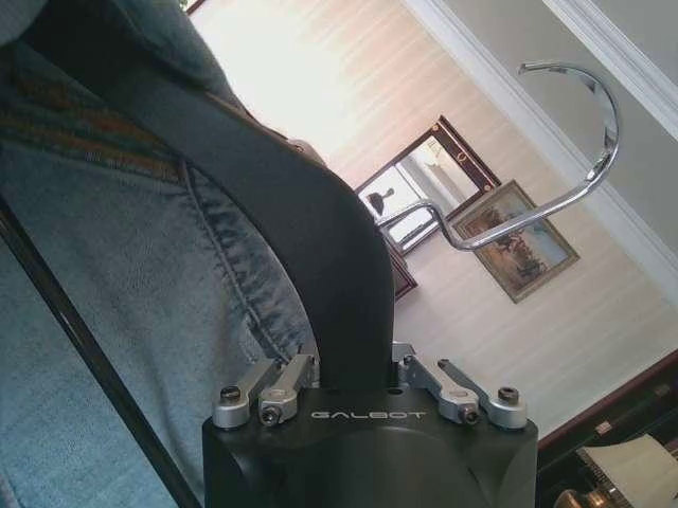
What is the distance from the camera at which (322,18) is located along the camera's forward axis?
12.164 feet

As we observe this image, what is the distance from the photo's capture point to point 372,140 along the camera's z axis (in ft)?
11.863

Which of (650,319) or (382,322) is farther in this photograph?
(650,319)

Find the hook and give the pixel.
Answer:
(611, 133)

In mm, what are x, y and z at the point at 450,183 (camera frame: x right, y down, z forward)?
(976, -613, 3468)

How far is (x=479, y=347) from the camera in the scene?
3.441 m

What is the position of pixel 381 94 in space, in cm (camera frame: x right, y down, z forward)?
(41.7, -141.5, 360.7)

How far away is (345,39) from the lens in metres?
3.669

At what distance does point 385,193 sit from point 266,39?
1.817 metres

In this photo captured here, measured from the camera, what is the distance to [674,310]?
10.444ft

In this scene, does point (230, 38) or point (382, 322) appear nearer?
point (382, 322)

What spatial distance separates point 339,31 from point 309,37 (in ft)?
0.897

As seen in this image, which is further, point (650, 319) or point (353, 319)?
point (650, 319)

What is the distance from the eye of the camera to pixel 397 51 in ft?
11.768

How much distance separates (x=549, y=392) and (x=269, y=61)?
12.303ft

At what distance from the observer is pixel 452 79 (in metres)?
3.502

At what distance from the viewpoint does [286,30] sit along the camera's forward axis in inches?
148.26

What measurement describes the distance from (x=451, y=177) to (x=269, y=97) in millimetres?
1789
